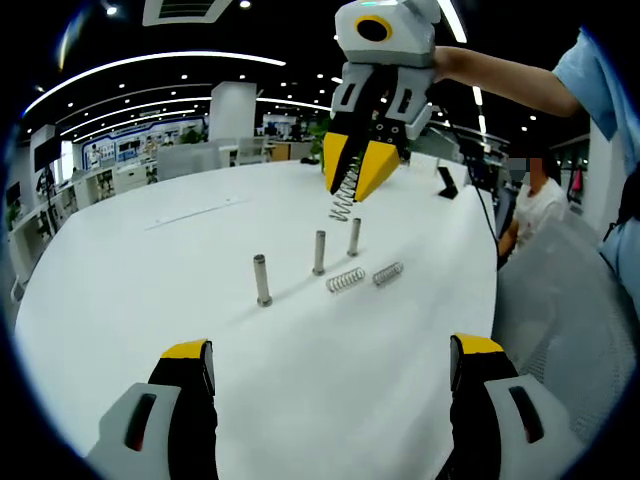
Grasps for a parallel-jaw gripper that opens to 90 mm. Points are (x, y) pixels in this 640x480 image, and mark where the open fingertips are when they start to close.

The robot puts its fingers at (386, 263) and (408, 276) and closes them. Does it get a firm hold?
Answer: Yes

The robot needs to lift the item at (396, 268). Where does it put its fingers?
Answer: [[378, 269], [397, 281]]

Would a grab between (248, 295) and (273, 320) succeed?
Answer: No

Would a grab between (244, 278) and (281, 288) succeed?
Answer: Yes

